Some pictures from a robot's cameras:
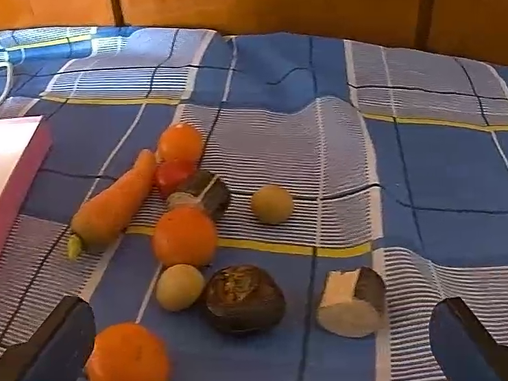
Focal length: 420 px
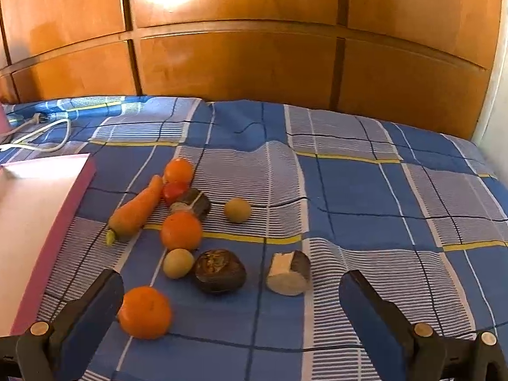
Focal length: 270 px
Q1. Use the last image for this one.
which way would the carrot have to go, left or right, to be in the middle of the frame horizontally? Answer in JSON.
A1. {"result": "right"}

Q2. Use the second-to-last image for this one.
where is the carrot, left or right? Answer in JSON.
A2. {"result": "left"}

